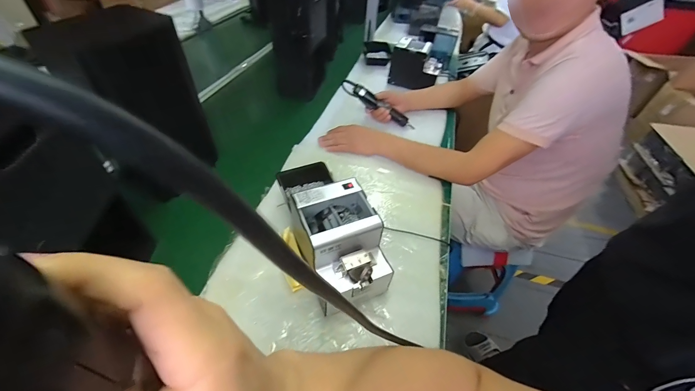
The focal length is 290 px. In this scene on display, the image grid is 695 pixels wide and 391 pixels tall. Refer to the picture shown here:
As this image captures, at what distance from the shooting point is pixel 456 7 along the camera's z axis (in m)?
1.89

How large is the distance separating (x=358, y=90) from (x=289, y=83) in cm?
24.5

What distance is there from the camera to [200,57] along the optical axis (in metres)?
1.59

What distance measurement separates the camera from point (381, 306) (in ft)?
1.76

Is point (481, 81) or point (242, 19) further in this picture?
point (242, 19)

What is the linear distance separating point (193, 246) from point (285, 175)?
0.28m

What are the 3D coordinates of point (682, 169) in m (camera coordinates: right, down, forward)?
(1.810, -0.140, 1.590)

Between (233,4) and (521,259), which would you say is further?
(233,4)

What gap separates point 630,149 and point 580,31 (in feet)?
6.04

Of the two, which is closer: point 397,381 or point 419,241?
point 397,381

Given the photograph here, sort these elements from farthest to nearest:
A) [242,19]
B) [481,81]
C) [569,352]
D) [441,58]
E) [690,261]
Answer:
[242,19]
[441,58]
[481,81]
[569,352]
[690,261]

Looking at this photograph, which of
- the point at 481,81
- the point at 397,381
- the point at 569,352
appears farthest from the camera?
the point at 481,81

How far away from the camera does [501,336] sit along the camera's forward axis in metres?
1.31

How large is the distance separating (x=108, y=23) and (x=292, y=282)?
53.5cm

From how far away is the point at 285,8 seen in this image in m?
0.83

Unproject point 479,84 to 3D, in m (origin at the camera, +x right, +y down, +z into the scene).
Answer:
(0.456, -0.382, 1.016)

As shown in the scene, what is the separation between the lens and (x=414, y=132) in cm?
97.8

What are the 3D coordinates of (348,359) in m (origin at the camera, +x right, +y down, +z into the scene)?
(0.000, 0.127, 0.228)

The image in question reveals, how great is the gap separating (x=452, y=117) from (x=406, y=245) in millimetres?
602

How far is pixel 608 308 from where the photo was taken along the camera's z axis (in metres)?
0.58

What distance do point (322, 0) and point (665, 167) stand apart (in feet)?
6.90

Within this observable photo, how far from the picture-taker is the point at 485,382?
271 millimetres

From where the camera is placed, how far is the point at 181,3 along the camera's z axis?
56.54 inches
